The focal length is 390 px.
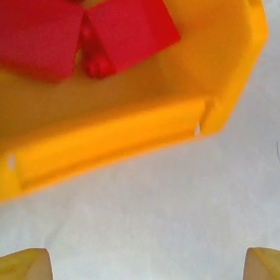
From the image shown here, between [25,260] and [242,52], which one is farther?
[242,52]

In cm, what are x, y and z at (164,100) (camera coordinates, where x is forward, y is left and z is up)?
(18.7, -1.2, 1.9)

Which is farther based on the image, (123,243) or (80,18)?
(123,243)

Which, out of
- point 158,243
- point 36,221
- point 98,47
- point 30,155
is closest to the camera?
point 30,155

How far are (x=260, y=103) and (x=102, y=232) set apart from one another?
0.416 ft

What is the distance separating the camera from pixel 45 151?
0.156 metres

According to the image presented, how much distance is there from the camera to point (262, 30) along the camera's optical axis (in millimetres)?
154

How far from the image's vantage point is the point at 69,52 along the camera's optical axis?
6.58 inches

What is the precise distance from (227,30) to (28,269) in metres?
0.126

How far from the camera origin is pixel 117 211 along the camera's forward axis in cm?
21.5

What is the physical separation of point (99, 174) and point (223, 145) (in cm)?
8.0

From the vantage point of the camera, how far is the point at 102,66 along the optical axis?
17.9 cm

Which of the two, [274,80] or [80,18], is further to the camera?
[274,80]

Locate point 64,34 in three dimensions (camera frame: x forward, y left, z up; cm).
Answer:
(16.6, 3.3, 4.5)

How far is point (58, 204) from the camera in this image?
0.668ft

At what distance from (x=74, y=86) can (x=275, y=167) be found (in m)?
0.140

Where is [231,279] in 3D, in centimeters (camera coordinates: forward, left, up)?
(24.4, -5.7, -8.6)

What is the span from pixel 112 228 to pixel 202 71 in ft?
0.318

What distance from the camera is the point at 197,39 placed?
0.602 feet

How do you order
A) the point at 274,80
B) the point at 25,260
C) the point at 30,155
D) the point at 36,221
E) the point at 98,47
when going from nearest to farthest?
1. the point at 25,260
2. the point at 30,155
3. the point at 98,47
4. the point at 36,221
5. the point at 274,80

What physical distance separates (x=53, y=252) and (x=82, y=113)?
0.073 meters

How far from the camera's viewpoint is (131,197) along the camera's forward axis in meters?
0.218

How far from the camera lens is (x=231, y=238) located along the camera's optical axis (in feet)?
0.798
